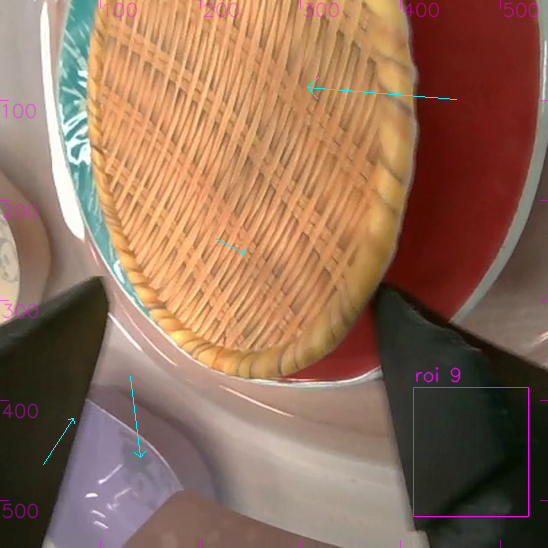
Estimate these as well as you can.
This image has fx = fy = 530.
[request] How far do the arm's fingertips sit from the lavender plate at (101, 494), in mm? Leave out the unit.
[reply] 288
